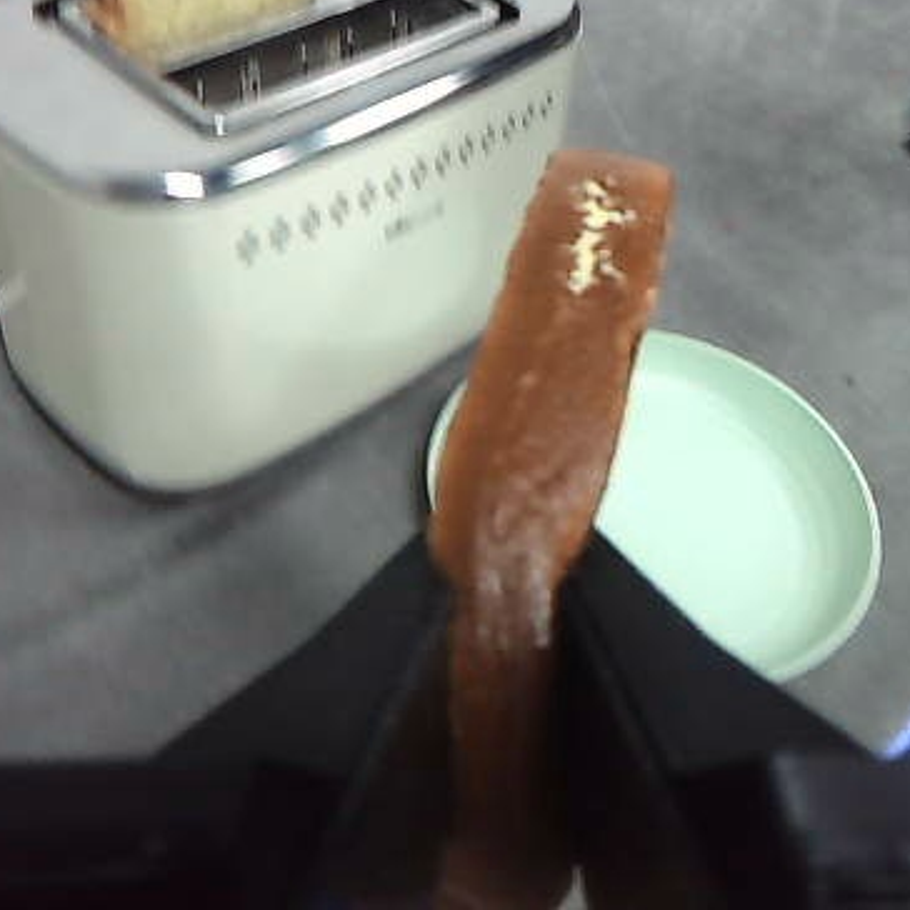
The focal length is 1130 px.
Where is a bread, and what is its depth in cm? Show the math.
Pixel: (551, 388)
Edge pixels: (432, 517), (588, 540)
Size in the image = sqrt((588 - 432)**2 + (540 - 517)**2) = 158 px
Actual size ~ 1.5 cm
Depth = focal length * actual size / size in the image = 1130 * 1.5 / 158 = 10.7 cm
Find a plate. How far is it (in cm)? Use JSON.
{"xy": [738, 498], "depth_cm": 52.3}
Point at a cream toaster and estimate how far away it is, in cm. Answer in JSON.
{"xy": [266, 211], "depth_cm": 39.6}
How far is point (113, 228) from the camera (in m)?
0.378
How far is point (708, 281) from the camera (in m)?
0.648
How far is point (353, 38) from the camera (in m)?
0.464
